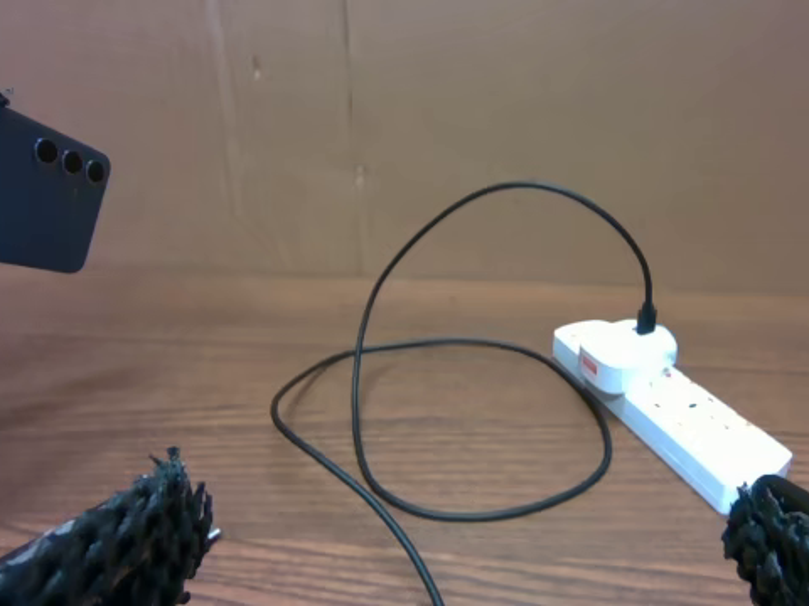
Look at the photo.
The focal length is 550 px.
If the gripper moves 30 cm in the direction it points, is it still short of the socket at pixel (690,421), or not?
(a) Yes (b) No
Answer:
(b) No
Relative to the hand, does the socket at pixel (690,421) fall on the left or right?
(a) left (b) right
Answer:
(b) right
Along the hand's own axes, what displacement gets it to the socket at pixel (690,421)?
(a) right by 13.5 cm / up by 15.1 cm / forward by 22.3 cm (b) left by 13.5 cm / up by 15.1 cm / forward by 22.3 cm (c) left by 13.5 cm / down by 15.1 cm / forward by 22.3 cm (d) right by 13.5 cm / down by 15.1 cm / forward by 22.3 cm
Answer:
(d) right by 13.5 cm / down by 15.1 cm / forward by 22.3 cm
